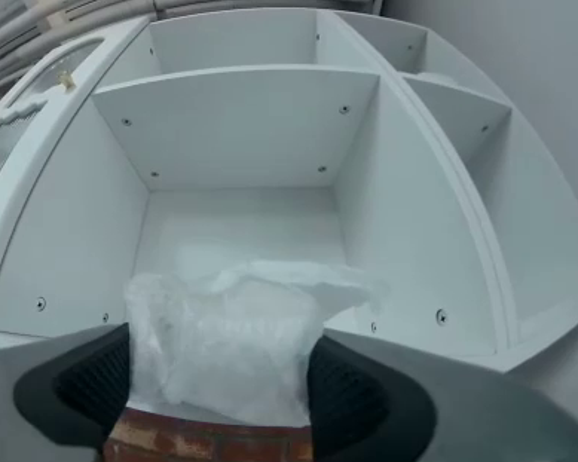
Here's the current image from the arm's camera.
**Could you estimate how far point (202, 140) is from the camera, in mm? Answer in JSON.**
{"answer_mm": 307}

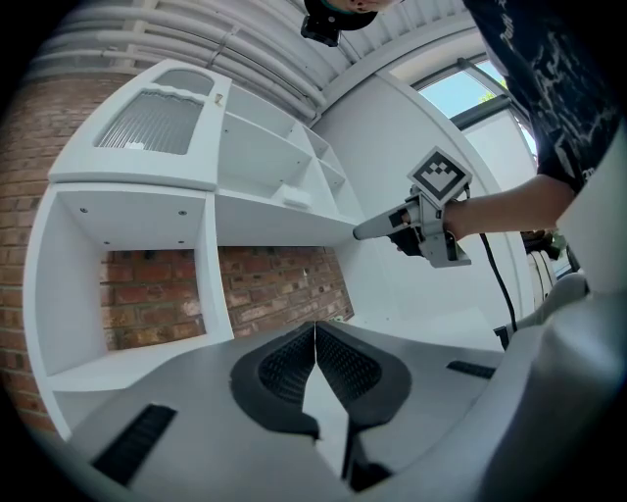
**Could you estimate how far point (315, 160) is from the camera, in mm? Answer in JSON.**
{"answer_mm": 585}

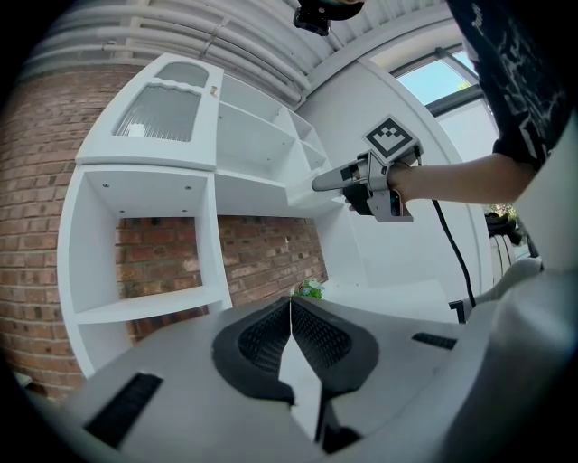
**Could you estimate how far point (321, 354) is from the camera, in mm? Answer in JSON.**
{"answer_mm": 67}

